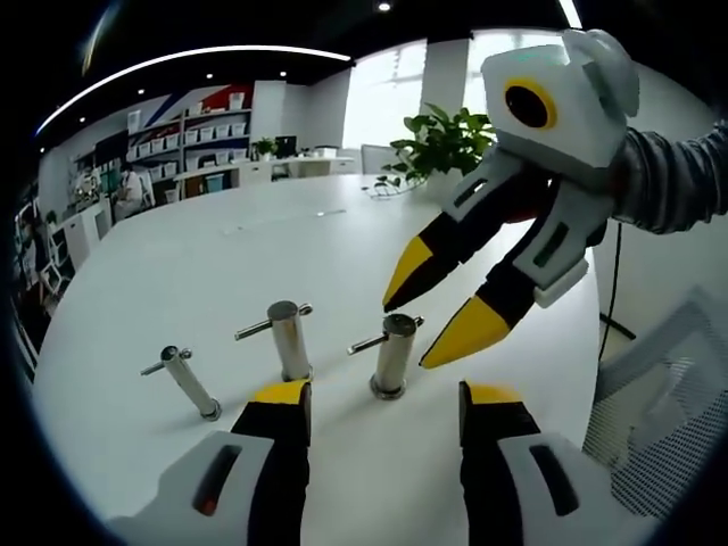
The surface at (349,288) and the surface at (327,125) are 523.7 cm apart.
Comparing how far the surface at (393,108) and the surface at (327,125) are from the camera, the farther is the surface at (327,125).
Between the surface at (208,109) and the surface at (349,288), the greater distance from the camera belongs to the surface at (208,109).
When the surface at (387,481) and the surface at (535,132) are compared by distance to the camera, the closer is the surface at (535,132).
In camera coordinates, the surface at (402,399) has a depth of 15.9 cm.
The distance separating the surface at (402,399) and the surface at (208,109) is roughly 570.3 cm.
